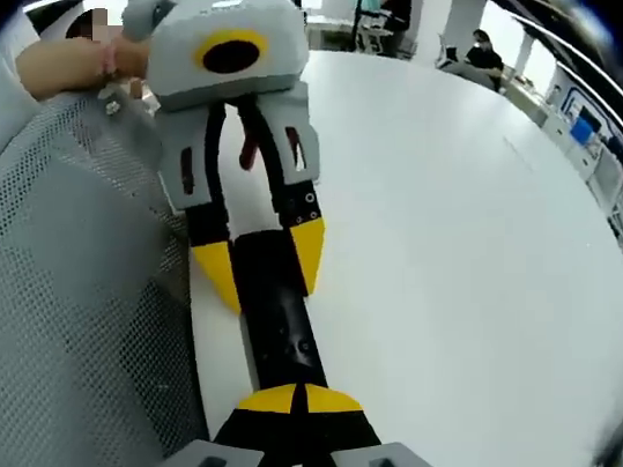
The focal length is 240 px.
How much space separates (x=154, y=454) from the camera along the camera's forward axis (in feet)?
0.297

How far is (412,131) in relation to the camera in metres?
0.303

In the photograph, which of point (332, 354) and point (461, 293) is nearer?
point (332, 354)

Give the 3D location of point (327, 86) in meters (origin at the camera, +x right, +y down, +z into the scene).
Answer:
(0.032, -0.263, 0.376)

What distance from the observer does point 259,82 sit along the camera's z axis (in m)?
0.110

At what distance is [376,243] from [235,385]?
14.4 centimetres

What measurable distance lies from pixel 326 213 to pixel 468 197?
17.2 centimetres

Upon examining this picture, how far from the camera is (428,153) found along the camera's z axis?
0.274m

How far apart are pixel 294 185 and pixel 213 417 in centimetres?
14.9

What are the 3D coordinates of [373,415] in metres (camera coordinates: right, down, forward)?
(0.041, 0.109, 0.115)

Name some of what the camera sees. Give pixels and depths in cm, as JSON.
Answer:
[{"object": "worktop", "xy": [467, 247], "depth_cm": 19.4}, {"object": "remote control", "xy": [277, 317], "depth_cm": 13.7}]

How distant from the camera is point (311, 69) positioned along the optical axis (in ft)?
1.428

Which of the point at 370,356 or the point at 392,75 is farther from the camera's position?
the point at 392,75

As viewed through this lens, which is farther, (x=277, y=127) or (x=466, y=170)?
(x=466, y=170)

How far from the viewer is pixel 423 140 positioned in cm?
29.3

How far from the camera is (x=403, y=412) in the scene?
0.381 ft

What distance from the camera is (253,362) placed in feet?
0.431

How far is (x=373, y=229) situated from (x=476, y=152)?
0.877ft
